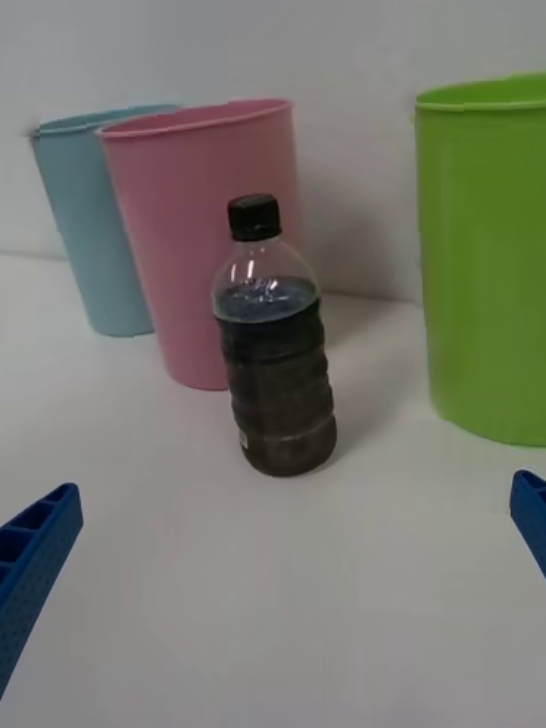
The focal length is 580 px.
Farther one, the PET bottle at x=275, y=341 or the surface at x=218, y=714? the PET bottle at x=275, y=341
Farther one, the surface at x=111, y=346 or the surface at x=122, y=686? the surface at x=111, y=346
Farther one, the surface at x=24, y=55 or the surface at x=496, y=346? the surface at x=24, y=55
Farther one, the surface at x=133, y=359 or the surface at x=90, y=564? the surface at x=133, y=359
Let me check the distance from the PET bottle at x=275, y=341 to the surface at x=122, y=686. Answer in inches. about 7.6 inches
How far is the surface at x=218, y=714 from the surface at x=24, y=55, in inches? about 31.1 inches
